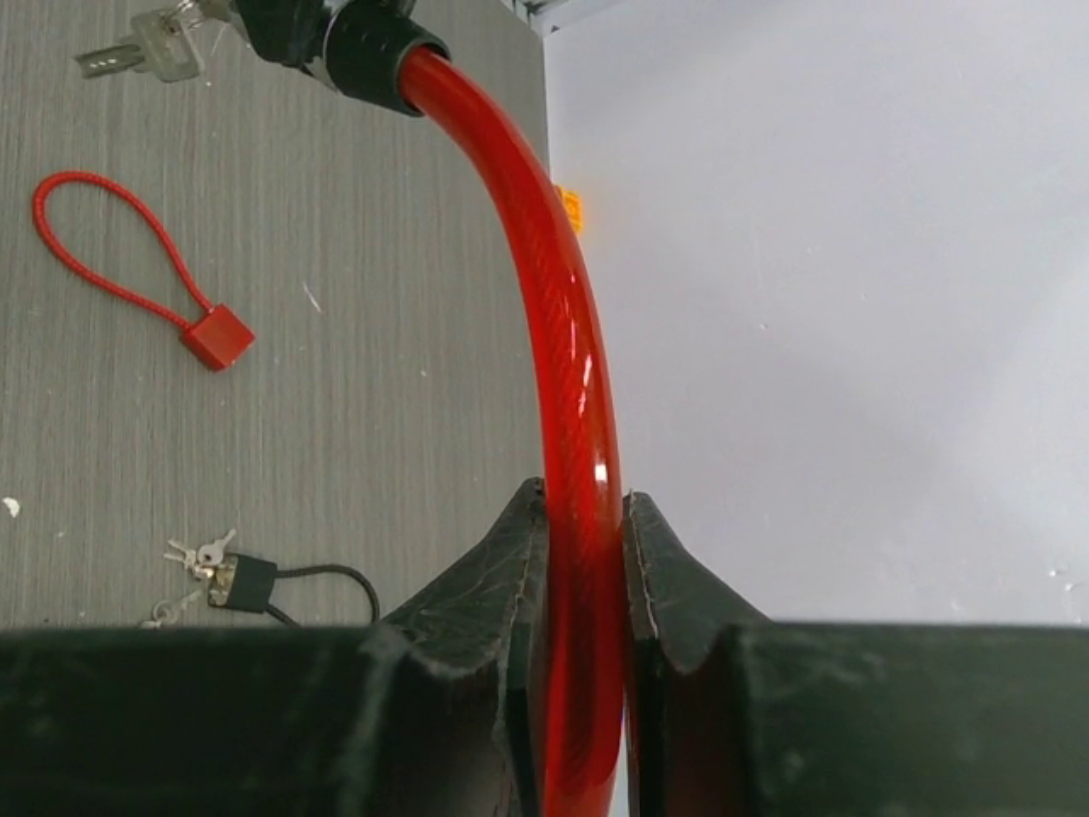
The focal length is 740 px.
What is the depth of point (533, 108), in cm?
88.3
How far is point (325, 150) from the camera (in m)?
0.592
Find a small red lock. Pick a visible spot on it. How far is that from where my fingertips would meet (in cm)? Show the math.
Where the fingertips would meet: at (589, 494), depth: about 14.9 cm
Small red lock: at (216, 336), depth: about 46.9 cm
Ahead = object depth - fingertip depth = 46.9 - 14.9 = 32.0 cm
Right of the fingertips: about -24.5 cm
Down from the fingertips: about -6.5 cm
Distance = sqrt(ahead^2 + right^2 + down^2) = sqrt(32.0^2 + (-24.5)^2 + (-6.5)^2) = 40.8 cm
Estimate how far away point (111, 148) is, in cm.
44.7
